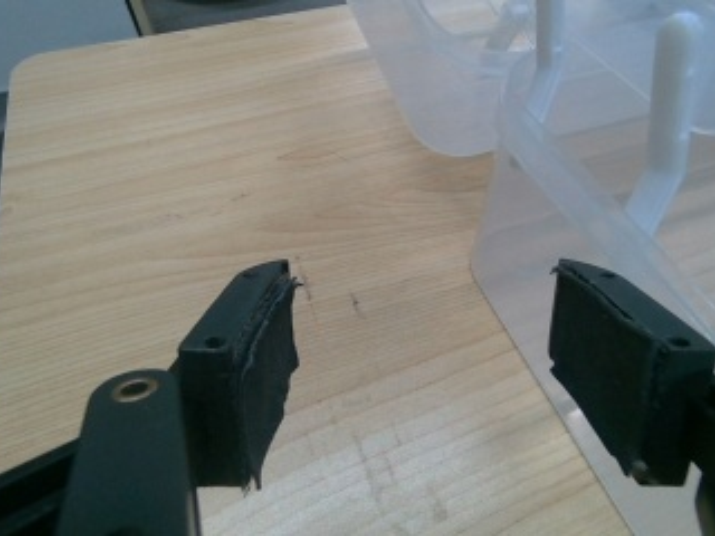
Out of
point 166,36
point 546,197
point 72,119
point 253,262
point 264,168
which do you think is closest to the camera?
point 546,197

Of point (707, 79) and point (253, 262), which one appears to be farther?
point (253, 262)

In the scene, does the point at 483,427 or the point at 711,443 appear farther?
the point at 483,427

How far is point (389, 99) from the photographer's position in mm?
345

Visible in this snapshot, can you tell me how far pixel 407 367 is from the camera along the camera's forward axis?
0.728 feet

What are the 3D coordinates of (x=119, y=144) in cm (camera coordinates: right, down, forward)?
(-15.3, -8.0, 31.6)

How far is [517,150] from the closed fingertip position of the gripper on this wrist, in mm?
90

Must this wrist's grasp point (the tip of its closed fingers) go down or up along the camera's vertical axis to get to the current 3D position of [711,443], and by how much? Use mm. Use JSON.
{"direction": "down", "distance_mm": 18}

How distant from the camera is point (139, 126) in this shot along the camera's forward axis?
1.072 ft

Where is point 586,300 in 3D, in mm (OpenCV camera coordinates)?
(42, 6, 88)

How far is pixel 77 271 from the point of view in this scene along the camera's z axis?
25.5cm

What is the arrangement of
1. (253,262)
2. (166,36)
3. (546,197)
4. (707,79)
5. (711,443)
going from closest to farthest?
(711,443)
(707,79)
(546,197)
(253,262)
(166,36)

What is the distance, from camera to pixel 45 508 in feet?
0.207

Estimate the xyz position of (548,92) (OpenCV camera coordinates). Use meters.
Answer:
(0.067, -0.062, 0.168)

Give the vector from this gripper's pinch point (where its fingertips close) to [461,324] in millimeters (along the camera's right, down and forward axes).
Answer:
(37, 20, 122)

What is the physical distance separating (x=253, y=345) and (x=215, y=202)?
0.222 m

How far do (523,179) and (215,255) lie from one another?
16.1 cm

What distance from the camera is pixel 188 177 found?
11.71 inches

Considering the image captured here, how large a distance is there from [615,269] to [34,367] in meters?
0.241

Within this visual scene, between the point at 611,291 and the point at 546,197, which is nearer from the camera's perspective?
the point at 611,291

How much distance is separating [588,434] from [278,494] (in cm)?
13.1

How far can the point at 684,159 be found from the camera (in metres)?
0.131

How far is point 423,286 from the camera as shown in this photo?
24.8 centimetres

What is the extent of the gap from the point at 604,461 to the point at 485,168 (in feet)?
0.586

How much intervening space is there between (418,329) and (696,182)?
0.207 meters

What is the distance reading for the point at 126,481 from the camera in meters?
0.053

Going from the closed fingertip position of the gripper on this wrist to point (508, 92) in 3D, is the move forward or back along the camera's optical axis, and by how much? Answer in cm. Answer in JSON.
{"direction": "forward", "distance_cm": 6.1}
